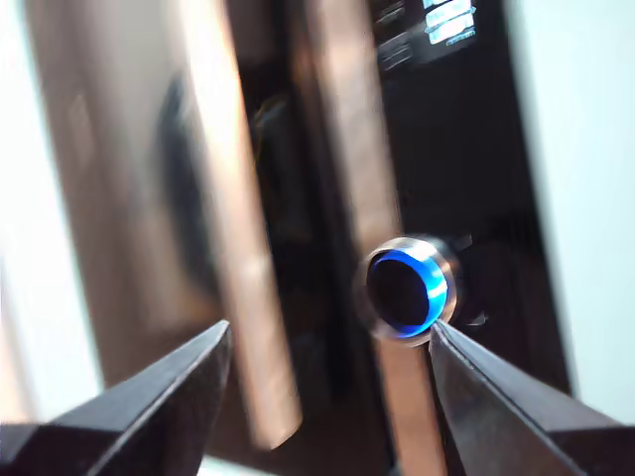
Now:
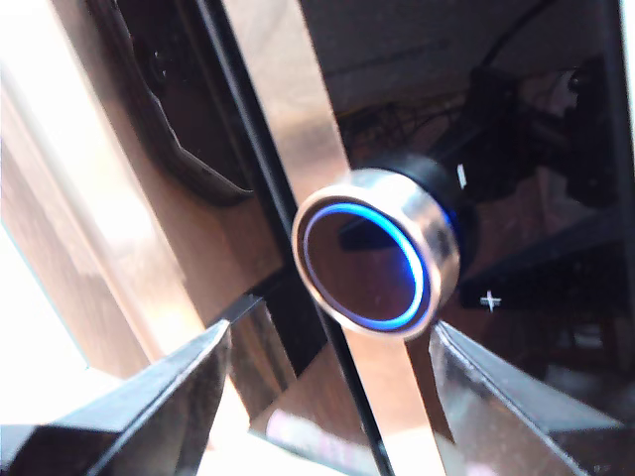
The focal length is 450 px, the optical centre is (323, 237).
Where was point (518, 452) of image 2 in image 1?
on the gripper
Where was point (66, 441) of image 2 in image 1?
on the gripper
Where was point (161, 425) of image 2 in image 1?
on the gripper
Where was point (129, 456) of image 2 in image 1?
on the gripper
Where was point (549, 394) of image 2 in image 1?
on the gripper
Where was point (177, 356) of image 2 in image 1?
on the gripper
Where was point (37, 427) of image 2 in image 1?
on the gripper
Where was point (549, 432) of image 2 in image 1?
on the gripper
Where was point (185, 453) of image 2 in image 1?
on the gripper
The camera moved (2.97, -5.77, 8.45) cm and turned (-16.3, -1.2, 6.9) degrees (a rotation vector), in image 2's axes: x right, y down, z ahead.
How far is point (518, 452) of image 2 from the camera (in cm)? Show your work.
Match in image 1: it moves with the camera, so can't triangulate
Estimated depth ≈ 8.5 cm
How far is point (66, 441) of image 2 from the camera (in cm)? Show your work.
Match in image 1: it moves with the camera, so can't triangulate
Estimated depth ≈ 6.2 cm
